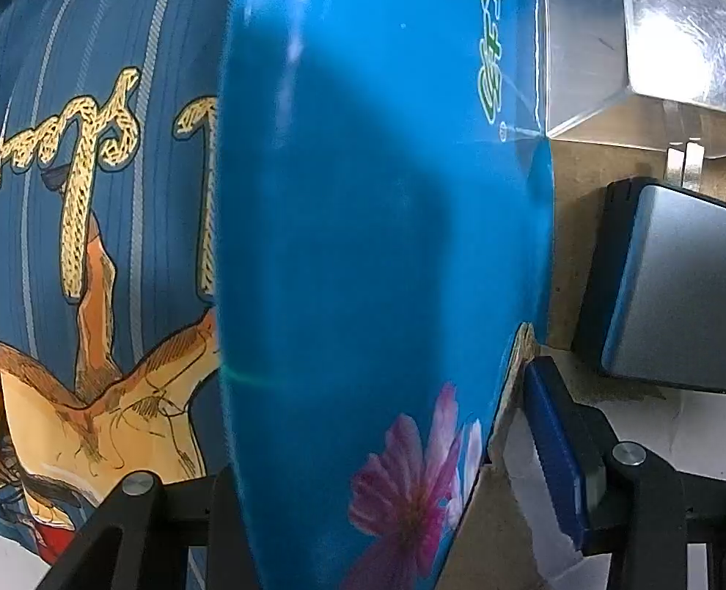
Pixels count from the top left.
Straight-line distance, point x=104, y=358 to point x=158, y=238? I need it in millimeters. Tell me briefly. A string stretched from point x=104, y=358 to point x=158, y=238 would measure 138 mm.
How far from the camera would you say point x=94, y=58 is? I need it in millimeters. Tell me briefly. Looking through the camera, point x=94, y=58 is about 358 mm away.
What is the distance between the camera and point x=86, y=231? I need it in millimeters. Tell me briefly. The distance from the camera to point x=86, y=231 is 377 mm.
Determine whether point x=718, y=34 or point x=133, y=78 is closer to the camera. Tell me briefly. Of point x=718, y=34 and point x=133, y=78, the camera is closer to point x=718, y=34.
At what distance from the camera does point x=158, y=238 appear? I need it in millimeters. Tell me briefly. Relative to the camera, point x=158, y=238 sits at a depth of 372 mm.
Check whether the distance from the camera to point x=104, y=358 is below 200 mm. no
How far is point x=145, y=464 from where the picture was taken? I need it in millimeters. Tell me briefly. Measured from the camera, point x=145, y=464 is 401 mm away.
